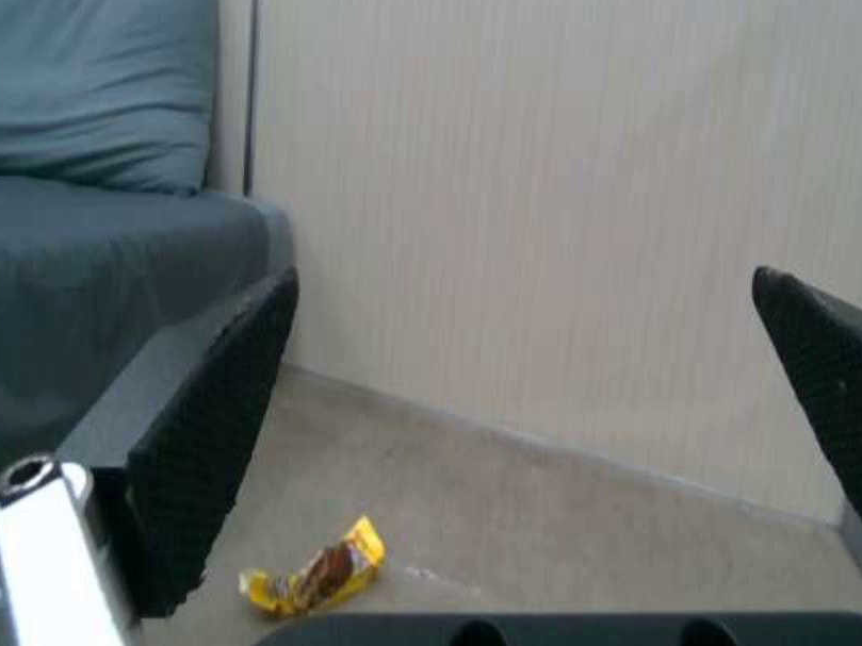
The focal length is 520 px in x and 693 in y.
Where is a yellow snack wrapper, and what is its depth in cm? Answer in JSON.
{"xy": [343, 568], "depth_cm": 67.6}
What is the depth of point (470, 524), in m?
0.842
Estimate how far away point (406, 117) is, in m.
1.092
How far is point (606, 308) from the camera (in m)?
1.040
